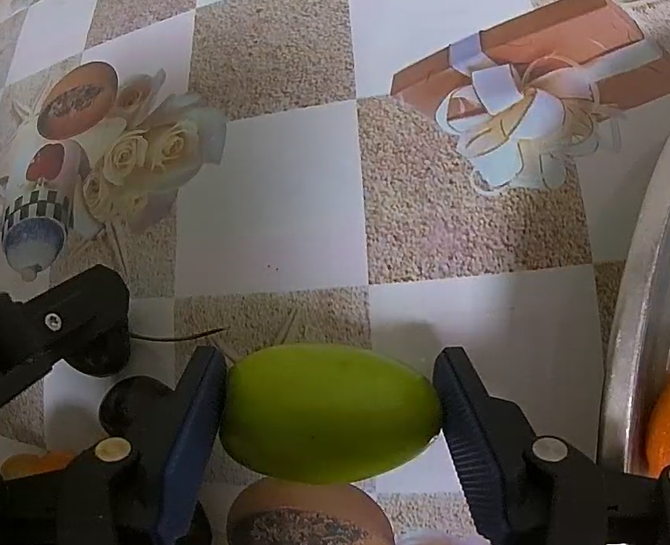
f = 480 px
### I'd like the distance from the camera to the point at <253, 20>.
~17.0 cm

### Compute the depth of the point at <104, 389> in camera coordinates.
~15.9 cm

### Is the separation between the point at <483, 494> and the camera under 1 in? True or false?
false

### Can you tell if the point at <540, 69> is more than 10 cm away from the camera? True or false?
true

